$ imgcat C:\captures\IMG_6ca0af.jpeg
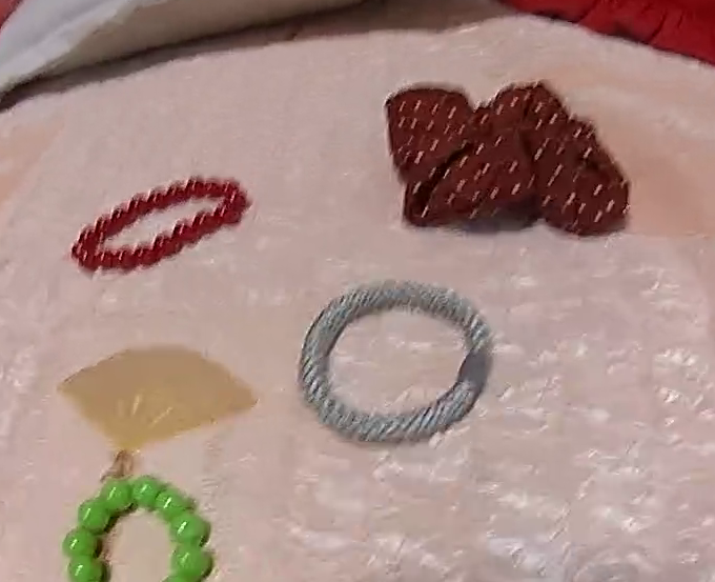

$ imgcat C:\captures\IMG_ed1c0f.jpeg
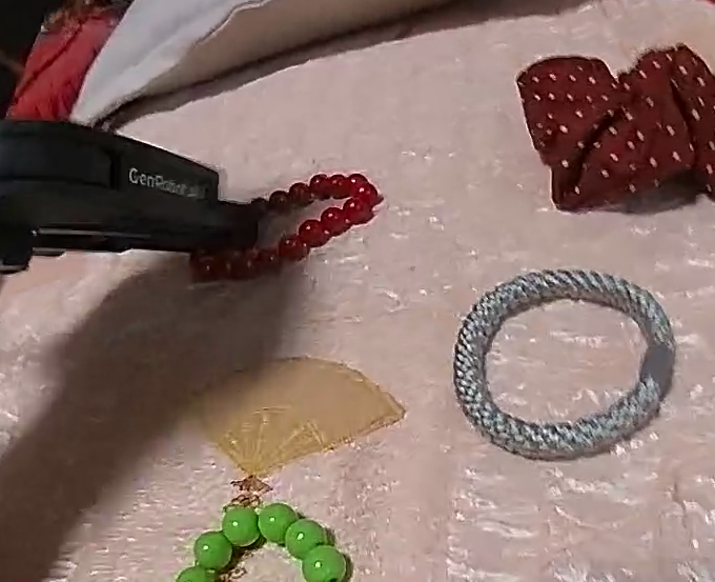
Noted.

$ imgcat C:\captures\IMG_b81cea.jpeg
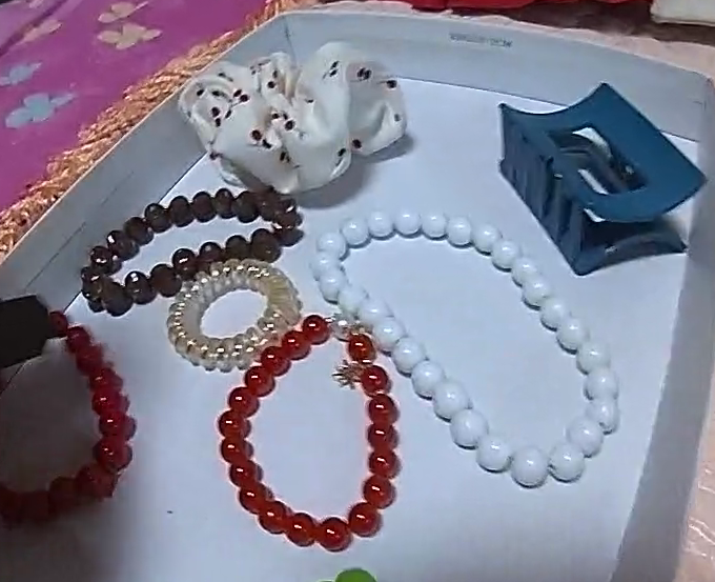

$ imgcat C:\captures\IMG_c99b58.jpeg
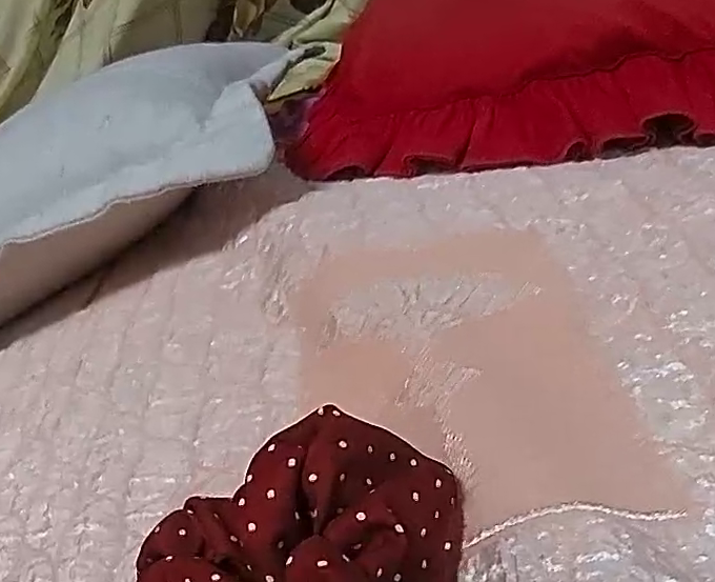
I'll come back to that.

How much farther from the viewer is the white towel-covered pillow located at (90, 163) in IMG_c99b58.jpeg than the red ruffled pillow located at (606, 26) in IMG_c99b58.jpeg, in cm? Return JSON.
{"estimate_cm": 4.8}
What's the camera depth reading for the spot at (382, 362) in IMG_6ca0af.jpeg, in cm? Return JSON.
{"estimate_cm": 19.4}
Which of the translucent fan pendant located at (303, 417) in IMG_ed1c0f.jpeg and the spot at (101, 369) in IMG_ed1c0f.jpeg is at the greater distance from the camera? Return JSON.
{"estimate": "spot at (101, 369) in IMG_ed1c0f.jpeg"}
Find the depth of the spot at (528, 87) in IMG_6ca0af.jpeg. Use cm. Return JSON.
{"estimate_cm": 25.5}
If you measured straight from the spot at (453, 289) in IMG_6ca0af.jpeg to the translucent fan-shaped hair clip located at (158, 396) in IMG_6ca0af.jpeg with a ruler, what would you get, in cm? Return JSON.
{"estimate_cm": 10.2}
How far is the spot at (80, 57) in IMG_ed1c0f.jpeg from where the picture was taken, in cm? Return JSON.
{"estimate_cm": 51.2}
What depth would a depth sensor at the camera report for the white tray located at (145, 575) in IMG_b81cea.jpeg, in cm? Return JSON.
{"estimate_cm": 14.8}
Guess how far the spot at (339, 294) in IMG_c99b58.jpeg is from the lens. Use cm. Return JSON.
{"estimate_cm": 25.7}
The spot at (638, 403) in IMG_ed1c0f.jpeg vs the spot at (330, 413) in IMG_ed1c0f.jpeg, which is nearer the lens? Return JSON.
{"estimate": "spot at (638, 403) in IMG_ed1c0f.jpeg"}
